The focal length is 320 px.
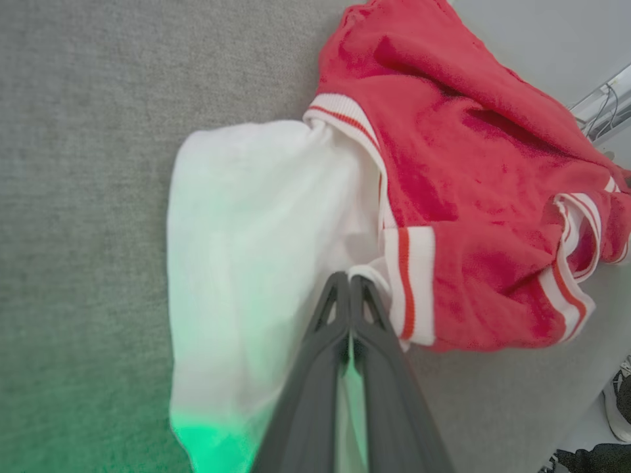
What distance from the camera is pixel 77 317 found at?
3.35 inches

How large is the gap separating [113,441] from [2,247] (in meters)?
0.053

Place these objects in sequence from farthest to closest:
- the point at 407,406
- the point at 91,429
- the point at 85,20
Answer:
the point at 85,20 → the point at 91,429 → the point at 407,406

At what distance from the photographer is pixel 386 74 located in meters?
0.153

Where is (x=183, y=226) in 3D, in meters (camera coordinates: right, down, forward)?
(-0.037, -0.003, 0.095)

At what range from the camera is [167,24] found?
0.125 m

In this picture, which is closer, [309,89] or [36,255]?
[36,255]

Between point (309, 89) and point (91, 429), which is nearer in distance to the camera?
point (91, 429)

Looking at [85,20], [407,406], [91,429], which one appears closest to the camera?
[407,406]

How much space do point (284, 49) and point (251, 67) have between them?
25 mm

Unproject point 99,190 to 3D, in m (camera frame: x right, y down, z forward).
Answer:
(-0.059, -0.013, 0.095)

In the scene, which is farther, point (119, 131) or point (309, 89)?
point (309, 89)

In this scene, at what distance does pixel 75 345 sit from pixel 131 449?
2.8cm

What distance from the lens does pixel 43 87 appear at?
97 mm

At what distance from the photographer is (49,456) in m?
0.075

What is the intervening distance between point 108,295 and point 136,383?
0.024 meters

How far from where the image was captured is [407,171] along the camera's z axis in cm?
13.0

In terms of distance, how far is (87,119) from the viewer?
0.325ft

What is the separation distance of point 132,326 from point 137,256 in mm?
19

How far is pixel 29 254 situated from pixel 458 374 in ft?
0.503

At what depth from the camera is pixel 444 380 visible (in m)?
0.132

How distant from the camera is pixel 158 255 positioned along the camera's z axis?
0.315 ft

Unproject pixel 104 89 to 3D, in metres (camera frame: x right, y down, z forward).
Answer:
(-0.065, -0.046, 0.104)
